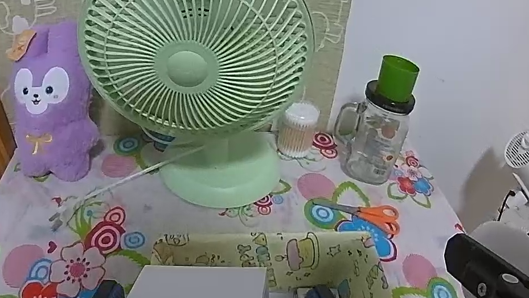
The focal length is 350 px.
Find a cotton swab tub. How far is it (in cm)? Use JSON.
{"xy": [298, 130], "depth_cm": 49.3}
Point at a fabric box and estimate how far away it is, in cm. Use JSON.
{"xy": [263, 252], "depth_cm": 30.5}
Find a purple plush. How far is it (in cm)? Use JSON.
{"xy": [52, 99], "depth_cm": 41.8}
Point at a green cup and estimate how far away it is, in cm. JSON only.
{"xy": [399, 77], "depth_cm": 37.3}
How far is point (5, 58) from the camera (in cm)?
44.9
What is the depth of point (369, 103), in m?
0.423
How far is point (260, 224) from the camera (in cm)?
43.3
